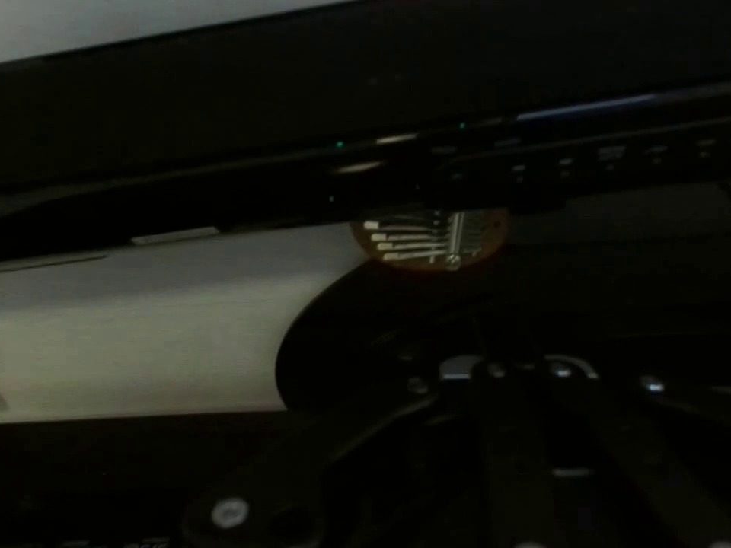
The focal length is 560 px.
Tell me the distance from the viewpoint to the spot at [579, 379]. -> approx. 4.8 inches
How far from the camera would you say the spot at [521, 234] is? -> approx. 10.3 inches
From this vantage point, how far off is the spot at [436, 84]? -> approx. 6.5 inches
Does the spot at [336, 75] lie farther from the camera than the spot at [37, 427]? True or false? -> false
